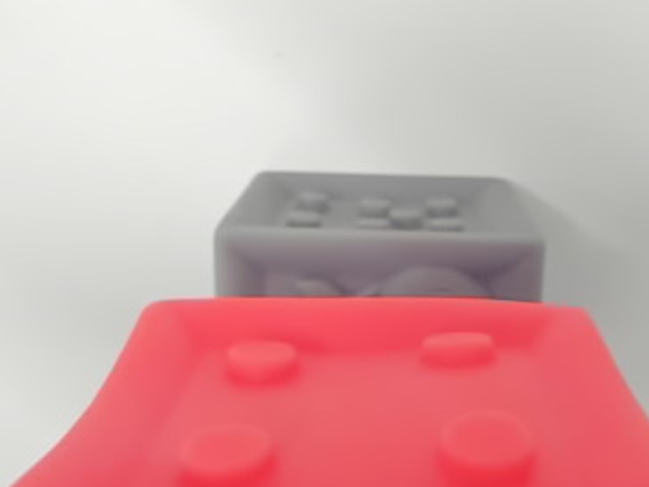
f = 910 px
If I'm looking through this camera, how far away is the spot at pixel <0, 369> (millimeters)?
Around 218mm.
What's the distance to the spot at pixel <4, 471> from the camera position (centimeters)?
Somewhere near 22.4cm.
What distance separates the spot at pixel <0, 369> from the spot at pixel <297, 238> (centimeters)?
10.2cm
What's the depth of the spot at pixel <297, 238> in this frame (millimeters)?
I'd say 151mm.
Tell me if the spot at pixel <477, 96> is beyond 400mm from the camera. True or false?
false
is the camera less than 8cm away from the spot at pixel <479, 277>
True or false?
false
